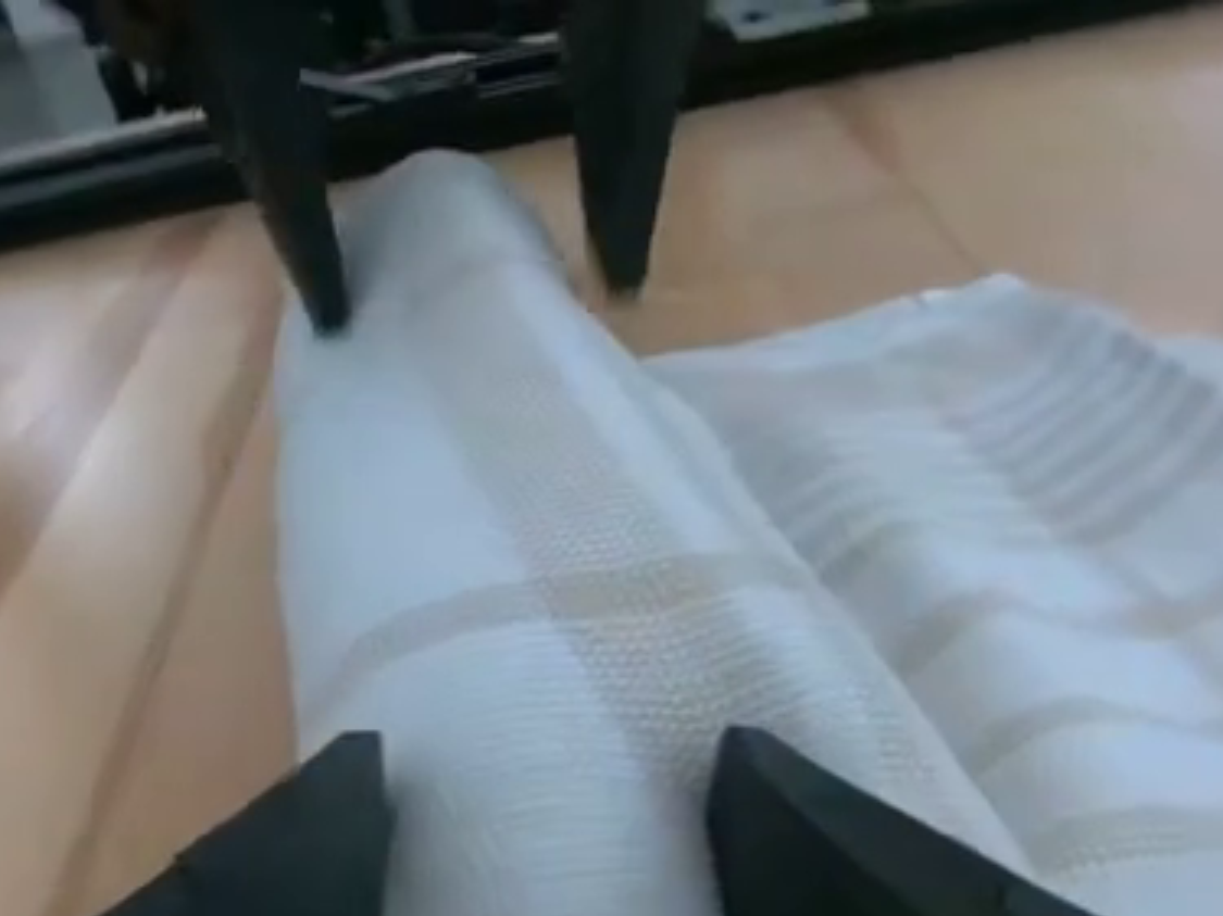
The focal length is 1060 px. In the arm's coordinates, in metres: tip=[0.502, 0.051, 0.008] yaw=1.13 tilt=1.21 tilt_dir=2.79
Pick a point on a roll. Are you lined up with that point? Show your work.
Roll: at (539, 852)
Where the gripper would land if lowered vertically: (564, 771)
Gap right in the picture ≈ -0.002 m
Gap up in the picture ≈ -0.014 m
Picture right, in the arm's axes = (cos(yaw), sin(yaw)) = (cos(1.13), sin(1.13)) = (0.427, 0.904)
Picture up, in the arm's axes = (-sin(yaw), cos(yaw)) = (-0.904, 0.427)
Move = gap right * picture right + gap up * picture up = -0.002 * (0.427, 0.904) + (-0.014) * (-0.904, 0.427) = (0.012, -0.008) m
Target = tip + move = (0.502, 0.051) + (0.012, -0.008) = (0.514, 0.043) m
Distance to move = sqrt(0.012^2 + (-0.008)^2) = 0.014 m
Lined up (within 0.02 m)? 0.014 < 0.02, so yes
